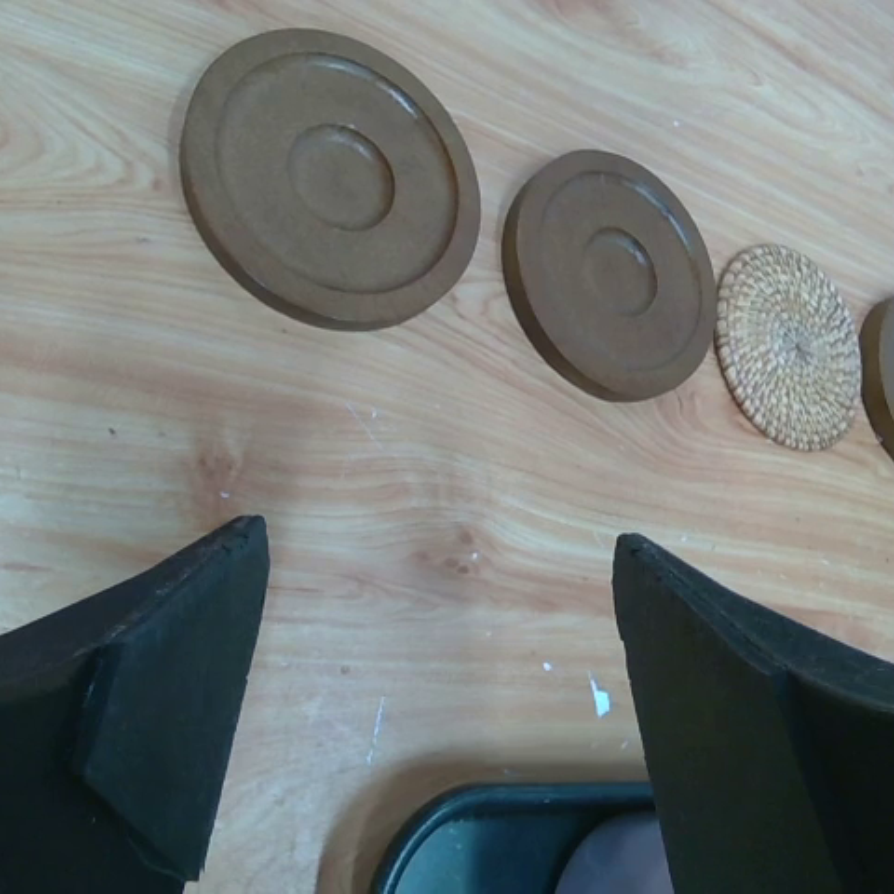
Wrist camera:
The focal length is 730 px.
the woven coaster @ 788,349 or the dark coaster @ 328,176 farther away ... the woven coaster
